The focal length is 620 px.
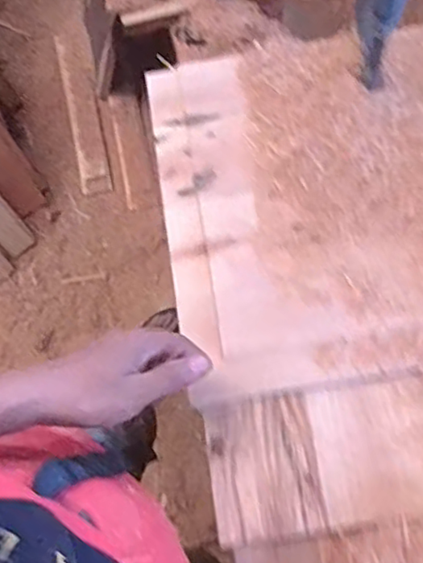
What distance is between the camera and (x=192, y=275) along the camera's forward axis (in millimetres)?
661

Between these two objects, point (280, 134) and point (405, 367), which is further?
point (280, 134)

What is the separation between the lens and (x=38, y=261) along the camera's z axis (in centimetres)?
162.1

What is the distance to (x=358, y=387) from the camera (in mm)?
622

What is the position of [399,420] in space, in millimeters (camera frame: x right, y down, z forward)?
(181, 133, 611)

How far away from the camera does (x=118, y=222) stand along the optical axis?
5.552 feet

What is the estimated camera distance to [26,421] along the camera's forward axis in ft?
1.46

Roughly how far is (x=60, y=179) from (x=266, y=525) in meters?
1.33

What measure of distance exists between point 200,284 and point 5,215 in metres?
1.05

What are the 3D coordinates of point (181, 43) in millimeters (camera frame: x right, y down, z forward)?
(-49, -392, 988)

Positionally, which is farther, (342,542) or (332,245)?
(332,245)

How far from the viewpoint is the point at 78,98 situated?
5.877 ft

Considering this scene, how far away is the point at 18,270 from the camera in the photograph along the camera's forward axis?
161.7cm

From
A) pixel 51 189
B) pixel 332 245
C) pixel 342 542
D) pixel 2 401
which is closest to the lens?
pixel 2 401

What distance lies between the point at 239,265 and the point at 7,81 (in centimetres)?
145.6

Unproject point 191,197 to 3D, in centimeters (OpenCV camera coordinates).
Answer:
(-2.3, -9.5, 69.3)

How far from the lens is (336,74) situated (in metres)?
0.71

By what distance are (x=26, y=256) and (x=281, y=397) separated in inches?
45.55

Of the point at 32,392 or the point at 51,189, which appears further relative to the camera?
the point at 51,189

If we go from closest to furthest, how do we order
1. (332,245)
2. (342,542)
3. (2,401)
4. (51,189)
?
(2,401)
(342,542)
(332,245)
(51,189)

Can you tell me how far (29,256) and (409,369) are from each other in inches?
48.03

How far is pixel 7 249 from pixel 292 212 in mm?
1108

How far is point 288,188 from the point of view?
67.6cm
